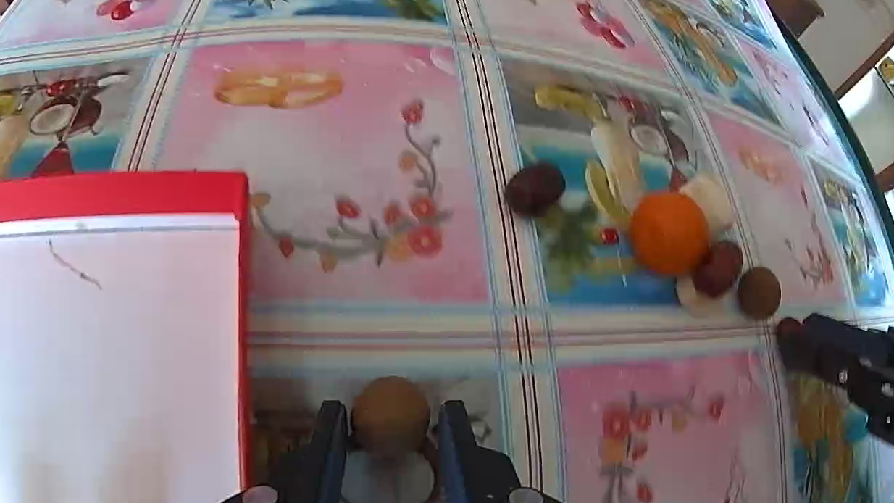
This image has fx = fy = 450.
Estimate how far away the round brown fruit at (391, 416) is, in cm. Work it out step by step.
True size: about 2.3 cm
Opposite edges: (391, 376), (391, 455)
Size in the image = 455 - 376 = 79 px
Distance = focal length * true size / size in the image = 450 * 2.3 / 79 = 13.1 cm
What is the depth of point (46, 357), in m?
0.114
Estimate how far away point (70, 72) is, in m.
0.158
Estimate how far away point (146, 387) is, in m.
0.119
